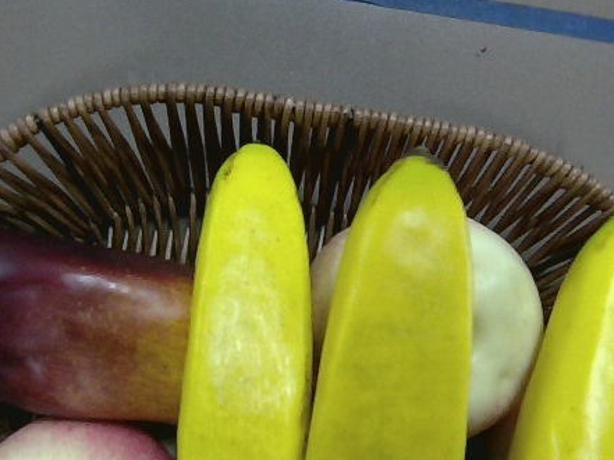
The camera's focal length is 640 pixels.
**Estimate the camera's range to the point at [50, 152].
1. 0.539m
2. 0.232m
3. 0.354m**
2.

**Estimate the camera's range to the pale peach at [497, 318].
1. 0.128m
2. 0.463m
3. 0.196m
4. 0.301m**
3.

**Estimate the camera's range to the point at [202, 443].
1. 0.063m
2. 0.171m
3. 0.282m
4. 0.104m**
2.

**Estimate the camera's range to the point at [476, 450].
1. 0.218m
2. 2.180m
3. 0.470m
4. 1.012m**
1.

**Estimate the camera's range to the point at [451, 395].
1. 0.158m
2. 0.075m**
1.

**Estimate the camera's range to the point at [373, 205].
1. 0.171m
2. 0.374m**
1.

